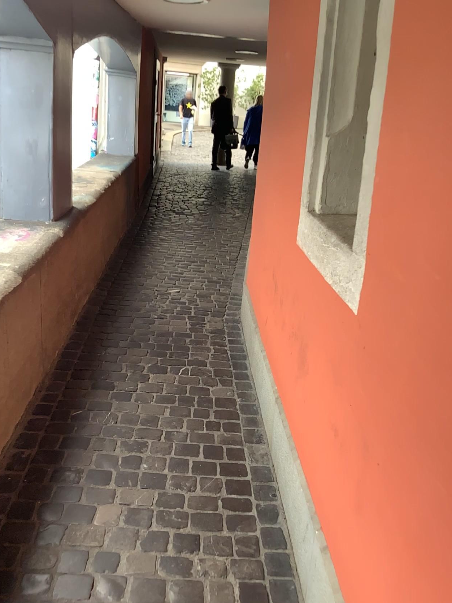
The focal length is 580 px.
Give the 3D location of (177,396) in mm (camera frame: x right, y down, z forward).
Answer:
(-221, 432, 2617)

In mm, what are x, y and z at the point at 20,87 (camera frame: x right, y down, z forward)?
(-1013, -1053, 2838)

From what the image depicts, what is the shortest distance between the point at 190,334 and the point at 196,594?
1840mm

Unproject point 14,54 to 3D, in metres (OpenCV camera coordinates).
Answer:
(-1.01, -1.18, 2.77)

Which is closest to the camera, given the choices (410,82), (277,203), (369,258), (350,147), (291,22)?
(410,82)

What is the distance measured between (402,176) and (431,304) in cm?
30

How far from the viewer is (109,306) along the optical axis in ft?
11.8

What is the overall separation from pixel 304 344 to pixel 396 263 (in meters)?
0.83

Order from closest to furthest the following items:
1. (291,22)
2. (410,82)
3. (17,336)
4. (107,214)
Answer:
(410,82) < (17,336) < (291,22) < (107,214)

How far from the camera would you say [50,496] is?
1.91 meters

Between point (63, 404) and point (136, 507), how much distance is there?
729 mm

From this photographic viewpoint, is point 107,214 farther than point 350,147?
Yes

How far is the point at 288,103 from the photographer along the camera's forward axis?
2.45 metres

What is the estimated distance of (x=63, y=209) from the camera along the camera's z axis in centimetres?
309

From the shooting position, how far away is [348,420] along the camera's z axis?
141 cm

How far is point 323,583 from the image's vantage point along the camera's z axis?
1.52 metres

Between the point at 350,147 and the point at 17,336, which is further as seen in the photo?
the point at 17,336

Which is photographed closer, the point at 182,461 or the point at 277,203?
the point at 182,461

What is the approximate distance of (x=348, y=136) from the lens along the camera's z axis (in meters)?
1.91

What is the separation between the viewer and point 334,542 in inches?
56.3

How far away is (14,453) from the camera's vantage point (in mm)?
2119

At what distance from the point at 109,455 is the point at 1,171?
5.29 feet

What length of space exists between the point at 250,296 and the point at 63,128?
1316 millimetres
